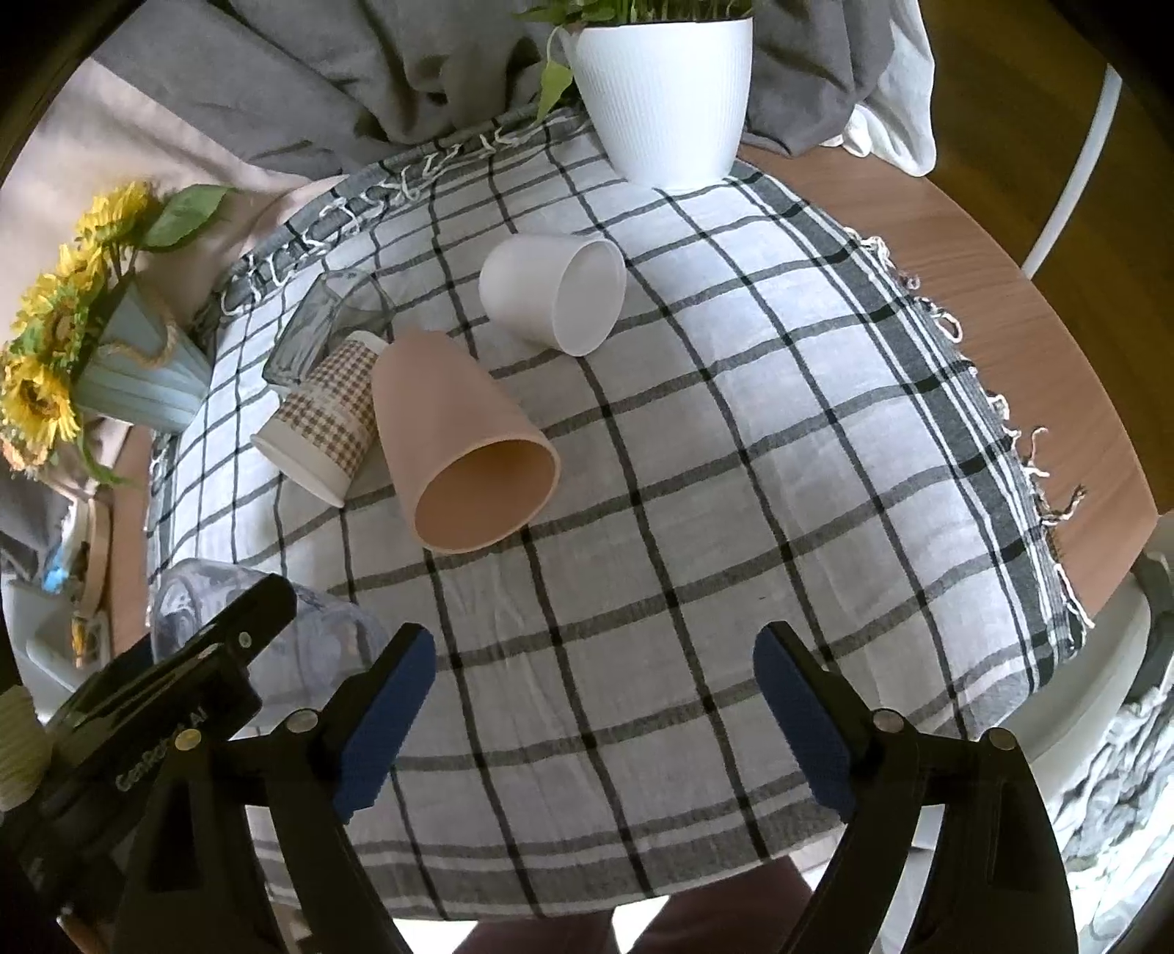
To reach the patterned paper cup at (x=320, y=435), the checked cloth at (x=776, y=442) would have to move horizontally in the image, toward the left.
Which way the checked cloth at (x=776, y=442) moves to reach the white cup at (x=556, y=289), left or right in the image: left.
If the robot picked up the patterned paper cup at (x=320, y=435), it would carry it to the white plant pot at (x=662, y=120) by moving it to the right in the frame.
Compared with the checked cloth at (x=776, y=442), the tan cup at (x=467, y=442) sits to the left in the photo.
